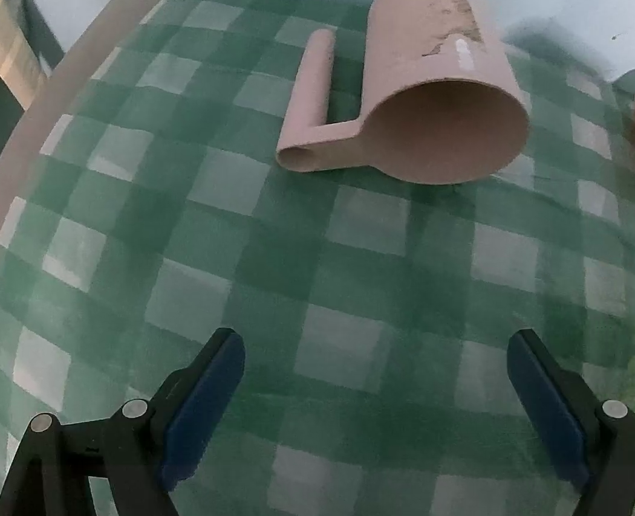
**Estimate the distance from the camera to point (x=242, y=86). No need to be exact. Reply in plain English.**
It's about 193 millimeters away.

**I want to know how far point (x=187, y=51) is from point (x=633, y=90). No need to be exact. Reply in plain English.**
Close to 359 millimeters.

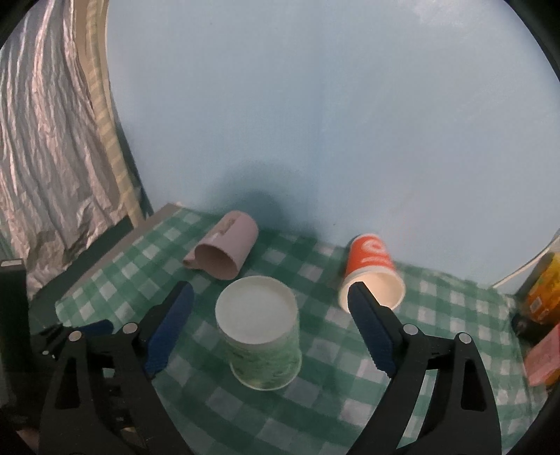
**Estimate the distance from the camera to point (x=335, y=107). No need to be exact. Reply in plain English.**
It's about 247 millimeters away.

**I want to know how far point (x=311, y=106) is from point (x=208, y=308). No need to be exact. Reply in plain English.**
Close to 318 millimeters.

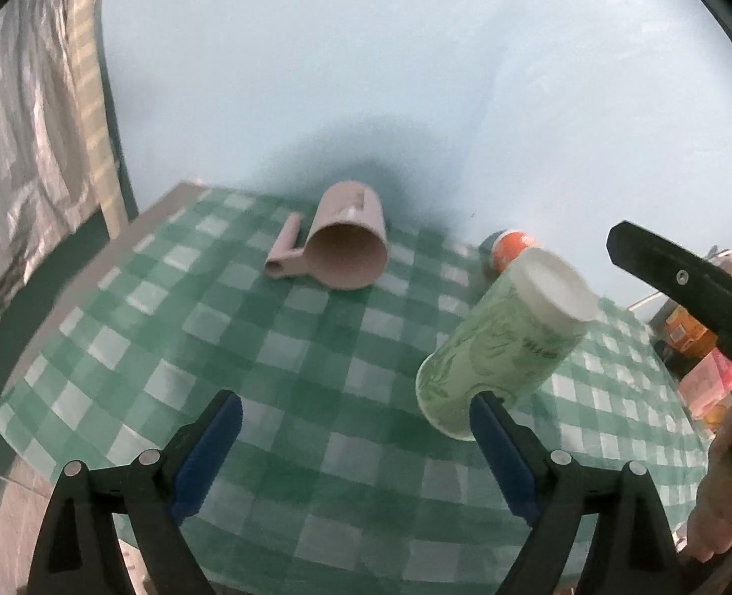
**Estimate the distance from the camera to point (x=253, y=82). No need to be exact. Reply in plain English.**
It's about 283 millimeters away.

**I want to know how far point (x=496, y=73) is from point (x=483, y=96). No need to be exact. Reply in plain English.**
Close to 33 millimeters.

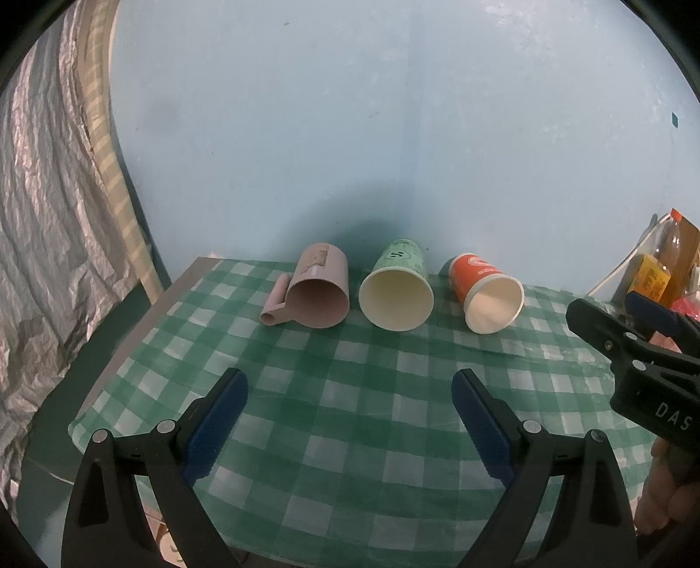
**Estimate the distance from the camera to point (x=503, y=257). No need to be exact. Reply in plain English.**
It's about 390 millimeters away.

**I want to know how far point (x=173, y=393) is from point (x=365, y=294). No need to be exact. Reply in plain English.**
Close to 252 millimeters.

